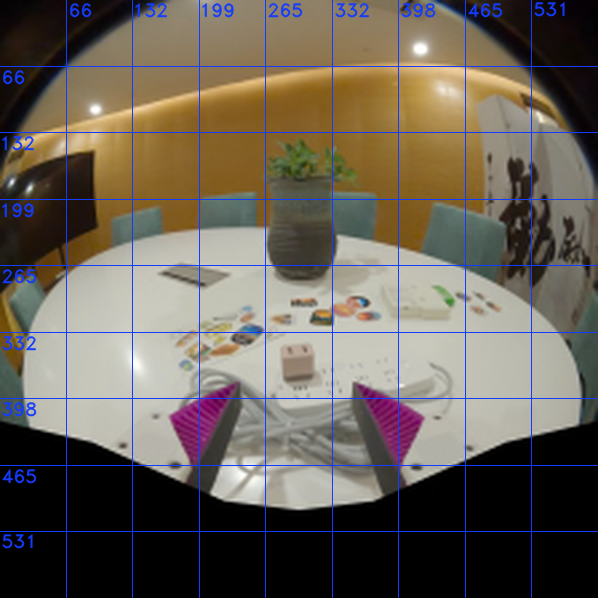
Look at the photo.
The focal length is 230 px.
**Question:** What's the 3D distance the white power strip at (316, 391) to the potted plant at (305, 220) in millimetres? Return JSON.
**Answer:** {"result_mm": 421}

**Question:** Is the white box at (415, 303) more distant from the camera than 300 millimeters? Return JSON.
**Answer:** {"result": true}

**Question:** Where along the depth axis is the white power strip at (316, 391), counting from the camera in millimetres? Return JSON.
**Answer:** {"result_mm": 278}

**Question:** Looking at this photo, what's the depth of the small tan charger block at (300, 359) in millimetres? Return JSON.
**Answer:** {"result_mm": 278}

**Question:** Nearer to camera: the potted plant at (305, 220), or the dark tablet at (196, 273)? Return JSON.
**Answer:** {"result": "potted plant"}

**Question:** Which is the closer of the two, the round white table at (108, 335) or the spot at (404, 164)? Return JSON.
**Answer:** {"result": "round white table at (108, 335)"}

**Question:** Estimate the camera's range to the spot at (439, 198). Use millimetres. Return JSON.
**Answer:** {"result_mm": 1968}

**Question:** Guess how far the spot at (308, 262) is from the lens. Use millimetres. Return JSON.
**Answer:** {"result_mm": 599}

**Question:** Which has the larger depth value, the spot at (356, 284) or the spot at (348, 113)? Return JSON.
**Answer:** {"result": "spot at (348, 113)"}

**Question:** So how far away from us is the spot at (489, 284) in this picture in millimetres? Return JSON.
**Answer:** {"result_mm": 629}

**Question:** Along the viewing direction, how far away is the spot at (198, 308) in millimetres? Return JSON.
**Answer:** {"result_mm": 528}

